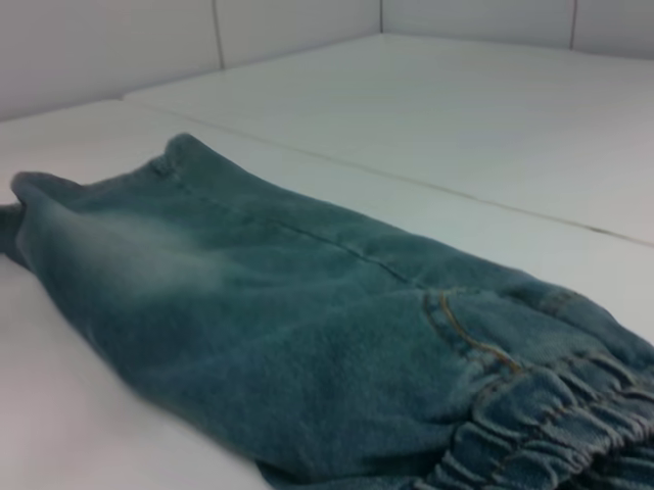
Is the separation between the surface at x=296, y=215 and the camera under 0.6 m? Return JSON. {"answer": true}
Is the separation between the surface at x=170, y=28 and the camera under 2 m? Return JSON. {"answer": true}
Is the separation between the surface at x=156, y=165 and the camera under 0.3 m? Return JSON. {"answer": false}
